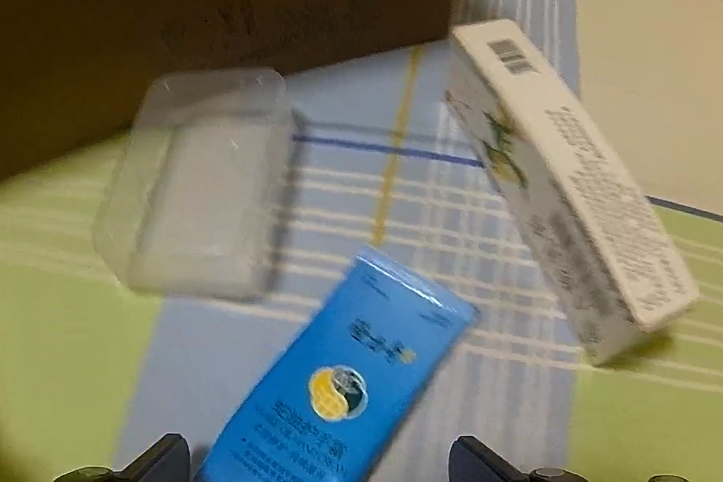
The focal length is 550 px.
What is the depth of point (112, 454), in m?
0.178
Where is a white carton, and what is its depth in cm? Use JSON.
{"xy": [596, 236], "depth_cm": 14.6}
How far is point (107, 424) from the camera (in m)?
0.182
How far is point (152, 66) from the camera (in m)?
0.199
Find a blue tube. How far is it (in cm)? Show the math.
Location: (299, 447)
Edges: (258, 383), (372, 466)
Apparent size = √((372 - 258)² + (466 - 383)²) = 141 px
Actual size ≈ 4.4 cm
Depth = focal length · actual size / apparent size = 550 · 4.4 / 141 = 17.2 cm
